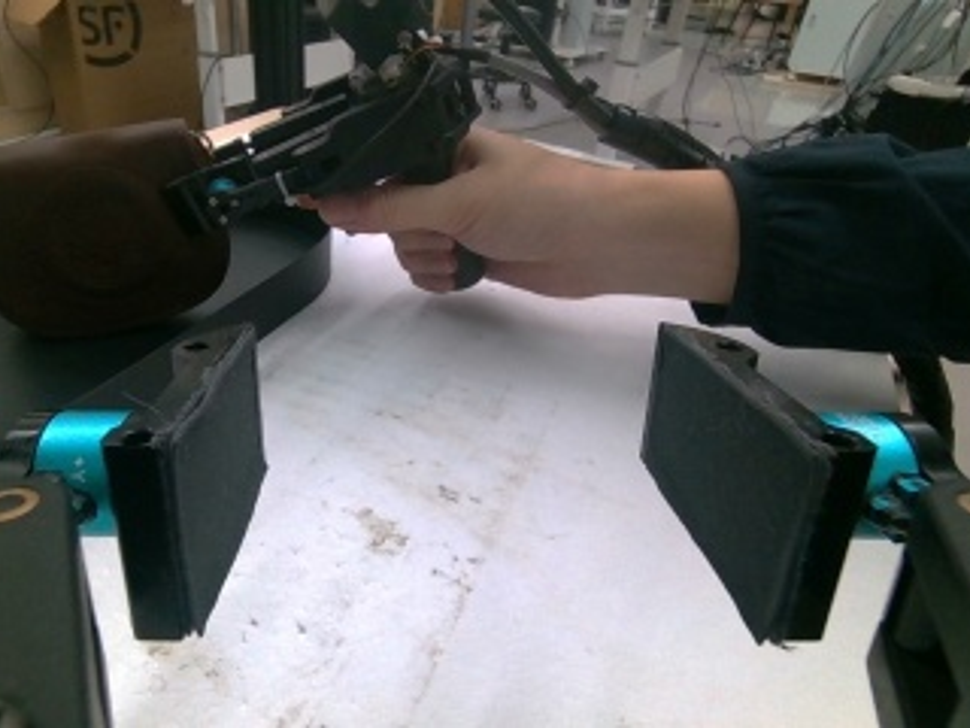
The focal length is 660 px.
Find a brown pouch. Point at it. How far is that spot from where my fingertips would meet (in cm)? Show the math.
Where the fingertips would meet: pixel (453, 407), depth: about 11.4 cm
Brown pouch: pixel (86, 265), depth: about 28.2 cm
Forward = object depth - fingertip depth = 28.2 - 11.4 = 16.8 cm
Right of the fingertips: about -14.3 cm
Down from the fingertips: about -5.0 cm
Straight-line distance = sqrt(forward^2 + right^2 + down^2) = sqrt(16.8^2 + (-14.3)^2 + (-5.0)^2) = 22.6 cm
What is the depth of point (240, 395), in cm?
9.8
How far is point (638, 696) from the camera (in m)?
0.181
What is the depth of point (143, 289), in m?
0.296
